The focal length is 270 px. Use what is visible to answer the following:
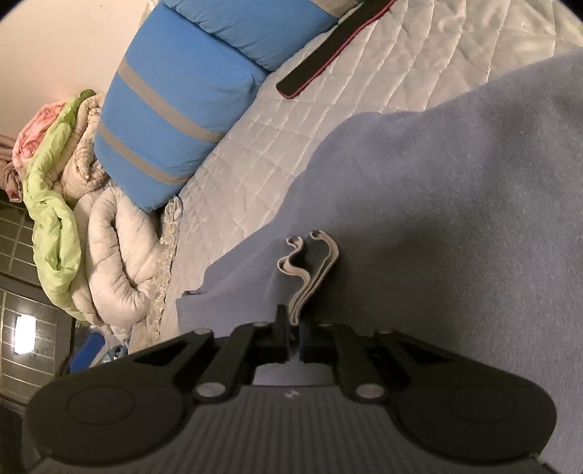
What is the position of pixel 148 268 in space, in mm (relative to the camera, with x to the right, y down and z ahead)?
(-419, 67, 731)

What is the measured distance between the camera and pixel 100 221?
0.66 metres

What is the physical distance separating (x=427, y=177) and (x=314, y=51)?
0.29 m

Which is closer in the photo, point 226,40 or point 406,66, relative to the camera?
point 406,66

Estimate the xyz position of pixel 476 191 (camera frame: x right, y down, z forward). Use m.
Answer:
(0.085, -0.025, 0.099)

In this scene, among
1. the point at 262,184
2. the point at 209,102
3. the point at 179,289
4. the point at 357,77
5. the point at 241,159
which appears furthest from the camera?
the point at 179,289

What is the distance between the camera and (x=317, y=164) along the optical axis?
18.8cm

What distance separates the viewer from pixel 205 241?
456 millimetres

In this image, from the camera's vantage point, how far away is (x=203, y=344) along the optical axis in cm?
7.7

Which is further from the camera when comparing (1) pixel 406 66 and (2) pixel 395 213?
(1) pixel 406 66

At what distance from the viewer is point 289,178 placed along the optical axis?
0.29 m

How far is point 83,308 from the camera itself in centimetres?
64.9

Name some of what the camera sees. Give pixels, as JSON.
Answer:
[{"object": "lamp", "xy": [24, 334]}]

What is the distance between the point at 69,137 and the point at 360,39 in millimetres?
977

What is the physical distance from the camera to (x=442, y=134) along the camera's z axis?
0.363 ft

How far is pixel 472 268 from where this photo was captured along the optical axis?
0.330 feet

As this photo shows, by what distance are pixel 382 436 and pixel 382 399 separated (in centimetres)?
1.1

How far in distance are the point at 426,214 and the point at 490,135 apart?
0.172ft
